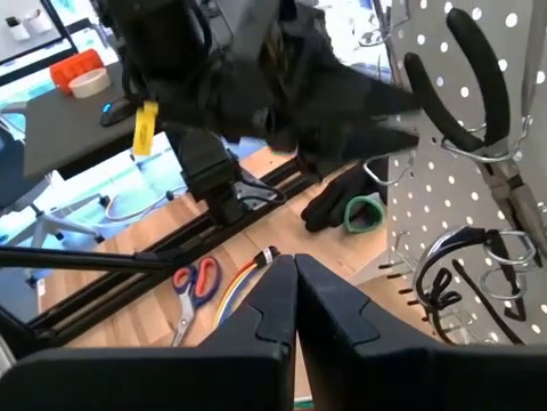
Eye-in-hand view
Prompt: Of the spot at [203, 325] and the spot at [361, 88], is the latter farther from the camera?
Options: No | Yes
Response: No

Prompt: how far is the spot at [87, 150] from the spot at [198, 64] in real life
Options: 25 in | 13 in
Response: 25 in

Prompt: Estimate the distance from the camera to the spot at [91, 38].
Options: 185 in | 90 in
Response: 90 in

